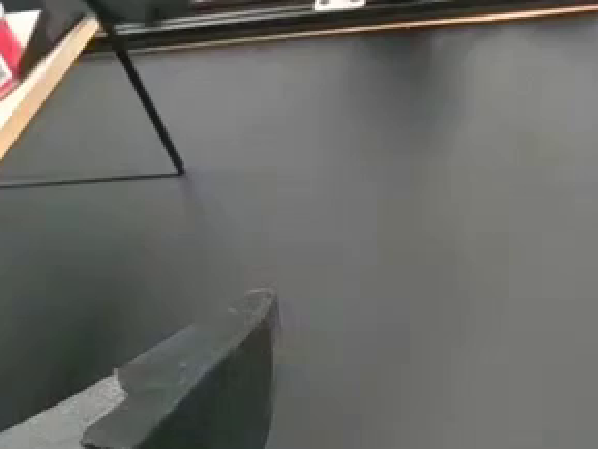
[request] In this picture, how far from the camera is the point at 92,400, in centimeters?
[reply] 7.2
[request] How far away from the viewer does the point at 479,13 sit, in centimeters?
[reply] 62.5
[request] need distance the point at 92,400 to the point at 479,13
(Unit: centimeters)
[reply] 62.7
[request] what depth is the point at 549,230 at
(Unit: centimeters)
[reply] 41.9
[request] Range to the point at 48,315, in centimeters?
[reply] 48.3
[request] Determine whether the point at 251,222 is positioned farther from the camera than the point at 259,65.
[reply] no
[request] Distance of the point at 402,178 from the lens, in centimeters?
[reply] 48.9
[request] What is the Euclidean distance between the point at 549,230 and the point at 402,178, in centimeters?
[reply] 11.7
